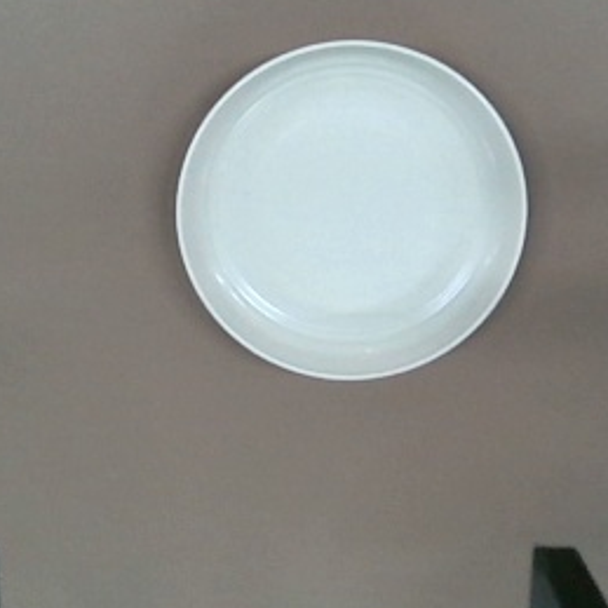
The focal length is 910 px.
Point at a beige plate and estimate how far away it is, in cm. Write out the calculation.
Location: (350, 207)
Edges: (177, 210), (527, 210)
Apparent span = 527 − 177 = 350 px
True span ≈ 19.8 cm
Distance from the camera = focal length × true span / apparent span = 910 × 19.8 / 350 = 51.5 cm
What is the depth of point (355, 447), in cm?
58.1
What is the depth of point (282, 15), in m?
0.51
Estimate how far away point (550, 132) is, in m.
0.53
